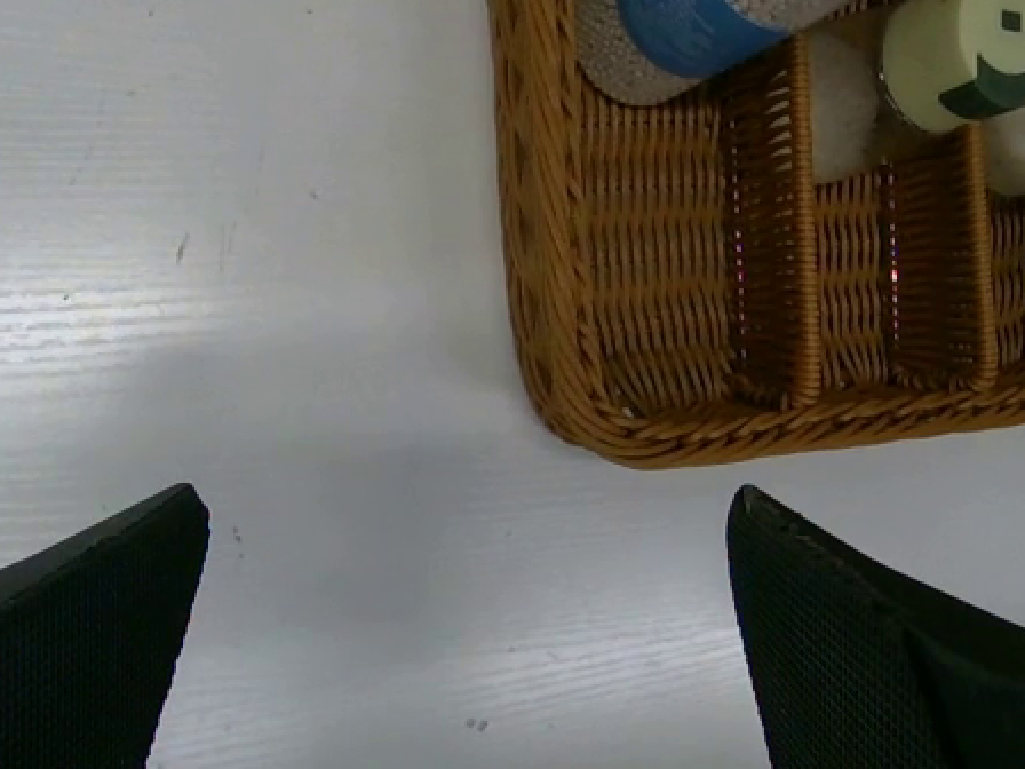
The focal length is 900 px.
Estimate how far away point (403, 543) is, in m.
0.34
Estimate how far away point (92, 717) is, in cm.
10.8
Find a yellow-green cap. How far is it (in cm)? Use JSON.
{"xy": [978, 44], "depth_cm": 28.3}
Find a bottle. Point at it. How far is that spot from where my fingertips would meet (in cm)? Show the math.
Where the fingertips would meet: at (459, 498), depth ~ 14.9 cm
Bottle: at (936, 62), depth ~ 29.0 cm
Ahead = object depth - fingertip depth = 29.0 - 14.9 = 14.1 cm
Right of the fingertips ~ 15.0 cm
Down from the fingertips ~ -12.6 cm
Distance = sqrt(ahead**2 + right**2 + down**2) = sqrt(14.1**2 + 15.0**2 + (-12.6)**2) = 24.1 cm
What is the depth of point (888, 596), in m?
0.10
